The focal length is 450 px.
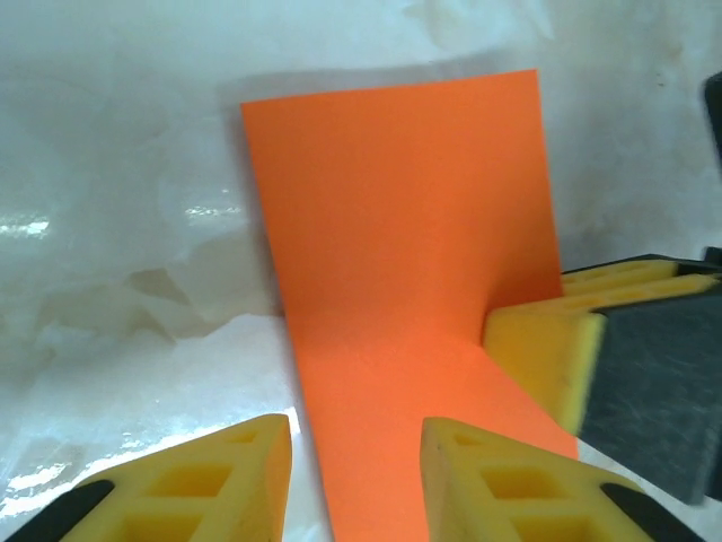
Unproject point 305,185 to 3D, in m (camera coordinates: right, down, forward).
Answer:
(-0.013, -0.024, 0.121)

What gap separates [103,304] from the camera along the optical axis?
0.352 ft

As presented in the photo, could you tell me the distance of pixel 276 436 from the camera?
0.081 m

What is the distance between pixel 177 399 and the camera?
11.9cm

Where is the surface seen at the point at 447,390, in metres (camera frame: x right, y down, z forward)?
(0.030, 0.037, 0.143)

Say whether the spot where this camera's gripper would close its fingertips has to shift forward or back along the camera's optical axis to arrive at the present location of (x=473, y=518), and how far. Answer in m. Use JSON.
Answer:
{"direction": "back", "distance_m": 0.036}

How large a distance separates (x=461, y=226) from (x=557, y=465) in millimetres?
81

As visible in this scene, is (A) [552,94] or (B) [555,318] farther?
(A) [552,94]

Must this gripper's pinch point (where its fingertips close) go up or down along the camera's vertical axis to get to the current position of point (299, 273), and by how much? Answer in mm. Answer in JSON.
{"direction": "up", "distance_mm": 35}

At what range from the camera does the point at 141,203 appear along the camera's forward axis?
0.107 metres

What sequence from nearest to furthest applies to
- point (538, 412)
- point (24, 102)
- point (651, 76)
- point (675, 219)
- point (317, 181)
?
point (24, 102), point (317, 181), point (538, 412), point (651, 76), point (675, 219)

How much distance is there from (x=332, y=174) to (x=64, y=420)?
0.092 meters

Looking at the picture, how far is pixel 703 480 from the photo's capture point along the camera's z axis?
0.104 m

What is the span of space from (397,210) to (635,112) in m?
0.133

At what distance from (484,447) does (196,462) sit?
0.156 feet

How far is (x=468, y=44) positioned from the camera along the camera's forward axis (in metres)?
0.144

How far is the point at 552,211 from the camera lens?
14.4cm

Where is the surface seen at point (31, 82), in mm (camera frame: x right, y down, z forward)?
(-69, -41, 94)

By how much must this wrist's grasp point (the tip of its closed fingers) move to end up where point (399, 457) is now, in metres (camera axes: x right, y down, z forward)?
(0.014, 0.025, 0.051)

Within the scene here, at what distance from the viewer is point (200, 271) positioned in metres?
0.116

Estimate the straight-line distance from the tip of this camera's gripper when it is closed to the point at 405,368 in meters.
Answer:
0.048

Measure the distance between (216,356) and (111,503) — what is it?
6.4cm

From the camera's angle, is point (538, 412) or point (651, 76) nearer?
point (538, 412)

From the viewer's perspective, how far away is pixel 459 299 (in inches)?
5.48

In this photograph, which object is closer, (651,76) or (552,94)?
(552,94)

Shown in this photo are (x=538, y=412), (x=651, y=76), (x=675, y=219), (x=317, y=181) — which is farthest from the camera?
(x=675, y=219)

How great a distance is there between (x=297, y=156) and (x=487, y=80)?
0.063 metres
